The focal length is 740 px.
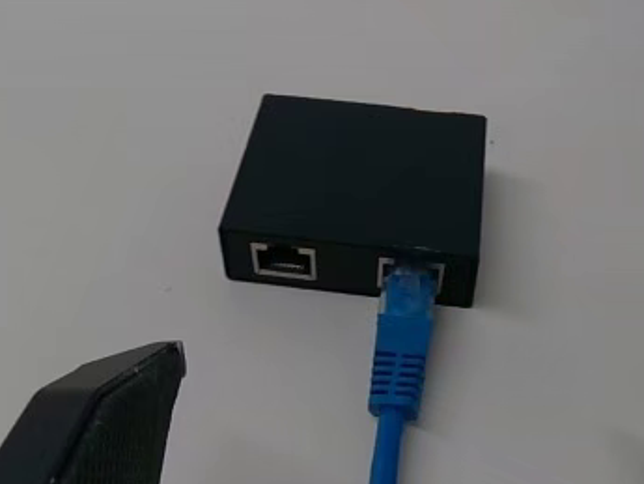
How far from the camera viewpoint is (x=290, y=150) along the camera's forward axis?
0.166 meters

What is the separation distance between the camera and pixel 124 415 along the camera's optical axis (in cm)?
7.8

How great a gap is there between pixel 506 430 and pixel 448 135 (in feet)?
0.222

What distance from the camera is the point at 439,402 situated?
0.142 meters

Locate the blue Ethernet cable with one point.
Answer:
[389, 466]

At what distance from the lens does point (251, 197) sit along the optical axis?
0.157 m

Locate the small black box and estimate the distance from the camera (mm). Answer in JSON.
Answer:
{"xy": [353, 206], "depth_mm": 155}

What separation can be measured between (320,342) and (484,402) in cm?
3.6

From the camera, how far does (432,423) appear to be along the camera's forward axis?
139 mm

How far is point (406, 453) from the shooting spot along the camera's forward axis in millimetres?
135

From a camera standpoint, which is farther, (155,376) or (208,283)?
(208,283)

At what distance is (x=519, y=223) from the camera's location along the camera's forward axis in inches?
6.79

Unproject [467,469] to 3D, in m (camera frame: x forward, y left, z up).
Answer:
(0.132, -0.027, -0.042)

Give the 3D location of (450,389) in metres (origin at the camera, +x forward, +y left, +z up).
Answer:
(0.144, -0.026, -0.029)

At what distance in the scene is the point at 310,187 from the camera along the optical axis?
15.8cm

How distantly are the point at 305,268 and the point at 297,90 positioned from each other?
0.067m

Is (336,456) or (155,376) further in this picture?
(336,456)

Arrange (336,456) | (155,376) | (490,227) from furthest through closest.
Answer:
1. (490,227)
2. (336,456)
3. (155,376)
